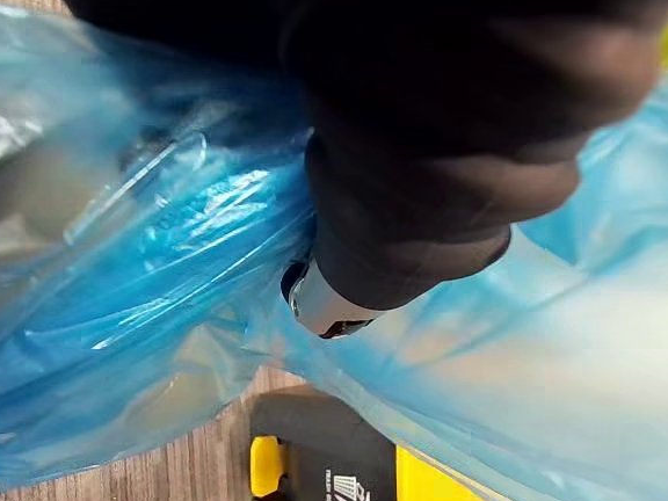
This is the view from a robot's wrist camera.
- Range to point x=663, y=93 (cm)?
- 17.4cm, roughly.
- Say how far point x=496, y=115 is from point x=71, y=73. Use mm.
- Just about 97mm.
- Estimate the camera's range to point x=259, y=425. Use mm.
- 709mm, roughly.
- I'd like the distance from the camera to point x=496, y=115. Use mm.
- Approximately 50mm.
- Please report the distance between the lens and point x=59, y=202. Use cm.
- I'd say 8.6cm.
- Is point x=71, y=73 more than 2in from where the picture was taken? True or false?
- true
